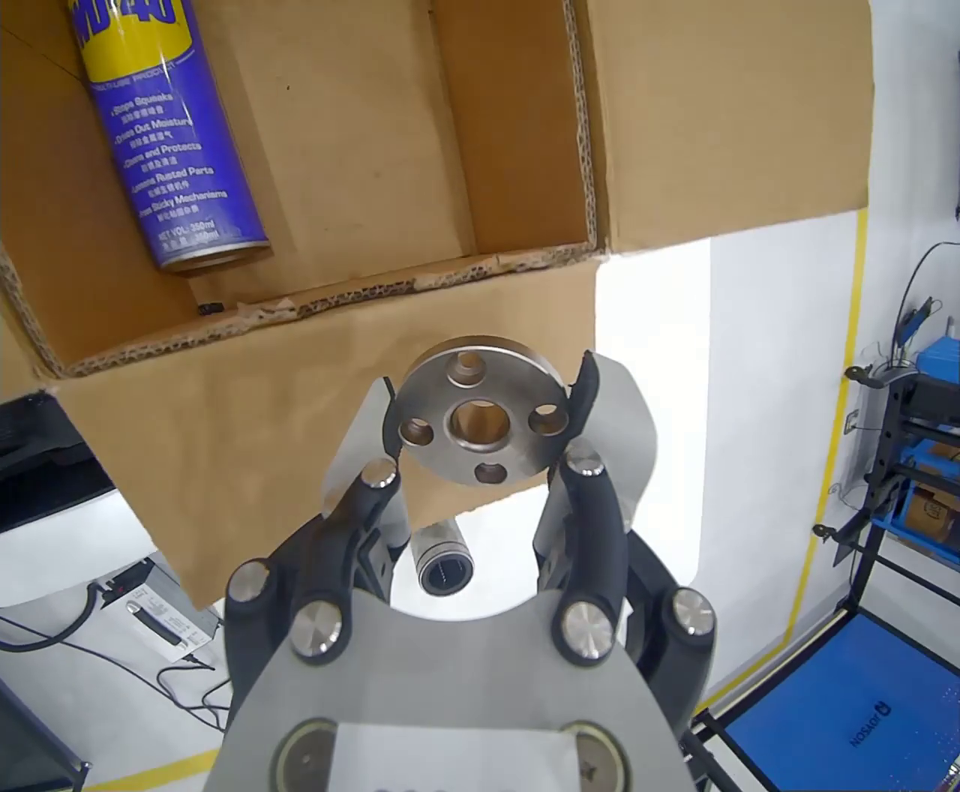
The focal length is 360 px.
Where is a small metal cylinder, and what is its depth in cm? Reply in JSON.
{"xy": [441, 556], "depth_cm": 31.3}
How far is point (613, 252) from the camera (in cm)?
16.9
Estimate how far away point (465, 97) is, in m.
0.25
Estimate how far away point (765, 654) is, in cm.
219.7
